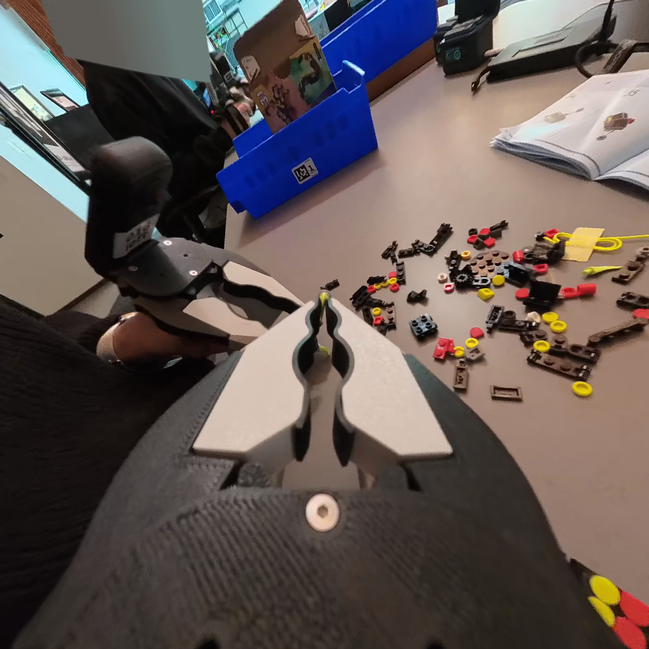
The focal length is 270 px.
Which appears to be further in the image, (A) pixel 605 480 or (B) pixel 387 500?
(A) pixel 605 480

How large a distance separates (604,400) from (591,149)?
0.223 m

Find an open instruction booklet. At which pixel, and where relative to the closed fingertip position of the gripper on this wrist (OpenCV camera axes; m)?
(579,140), offset (0.229, -0.151, 0.092)

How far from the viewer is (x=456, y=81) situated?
48.3cm

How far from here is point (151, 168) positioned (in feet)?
0.539

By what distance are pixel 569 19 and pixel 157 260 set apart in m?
0.688

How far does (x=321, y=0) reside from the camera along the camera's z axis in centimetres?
400.1

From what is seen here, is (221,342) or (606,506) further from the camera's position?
(221,342)

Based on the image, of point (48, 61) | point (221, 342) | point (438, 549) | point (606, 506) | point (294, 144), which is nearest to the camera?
point (438, 549)

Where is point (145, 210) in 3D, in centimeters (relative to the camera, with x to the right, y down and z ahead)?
(-12.2, -7.7, 18.5)

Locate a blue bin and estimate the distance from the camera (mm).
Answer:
[298,165], 478 mm

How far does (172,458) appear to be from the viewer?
2.46 inches

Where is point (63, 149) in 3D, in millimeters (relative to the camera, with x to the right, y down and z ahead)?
(-692, -465, 723)

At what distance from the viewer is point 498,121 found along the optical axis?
34.9cm

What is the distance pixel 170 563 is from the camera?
0.044m

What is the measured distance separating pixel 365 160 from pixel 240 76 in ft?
3.364

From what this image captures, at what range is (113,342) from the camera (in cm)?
25.6

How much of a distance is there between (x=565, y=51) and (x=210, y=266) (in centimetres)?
50.2

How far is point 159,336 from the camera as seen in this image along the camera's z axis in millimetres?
244
